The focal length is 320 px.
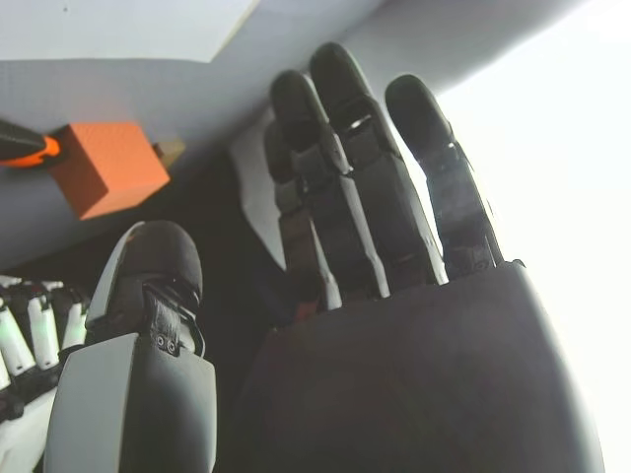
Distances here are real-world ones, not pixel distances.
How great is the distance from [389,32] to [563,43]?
6.08 inches

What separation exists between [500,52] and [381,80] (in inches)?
4.51

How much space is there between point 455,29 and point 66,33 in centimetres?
29.6

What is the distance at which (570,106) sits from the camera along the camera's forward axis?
0.281m

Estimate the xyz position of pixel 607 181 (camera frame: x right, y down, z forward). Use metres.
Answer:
(0.244, -0.063, 0.290)

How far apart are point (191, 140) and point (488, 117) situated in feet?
1.114

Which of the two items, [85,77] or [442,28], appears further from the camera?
[442,28]

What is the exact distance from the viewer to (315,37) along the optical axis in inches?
12.24

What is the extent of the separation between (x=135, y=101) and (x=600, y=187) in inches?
16.01

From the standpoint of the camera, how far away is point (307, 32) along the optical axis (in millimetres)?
291

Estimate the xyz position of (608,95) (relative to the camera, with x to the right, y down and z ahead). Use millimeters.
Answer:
(226, -131, 265)

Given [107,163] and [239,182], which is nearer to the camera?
[107,163]

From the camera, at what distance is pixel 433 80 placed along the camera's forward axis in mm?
321

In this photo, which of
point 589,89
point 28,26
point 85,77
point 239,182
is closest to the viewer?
point 28,26

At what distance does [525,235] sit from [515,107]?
0.129m

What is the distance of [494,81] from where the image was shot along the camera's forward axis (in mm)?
299

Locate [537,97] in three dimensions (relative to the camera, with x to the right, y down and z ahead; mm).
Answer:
(180, -139, 289)

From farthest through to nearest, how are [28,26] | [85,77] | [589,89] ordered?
[589,89] > [85,77] > [28,26]

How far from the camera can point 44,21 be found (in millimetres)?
143

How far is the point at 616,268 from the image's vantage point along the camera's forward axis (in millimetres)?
313

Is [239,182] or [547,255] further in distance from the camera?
[239,182]

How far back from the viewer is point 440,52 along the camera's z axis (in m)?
0.309

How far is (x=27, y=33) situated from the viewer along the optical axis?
14.4 centimetres
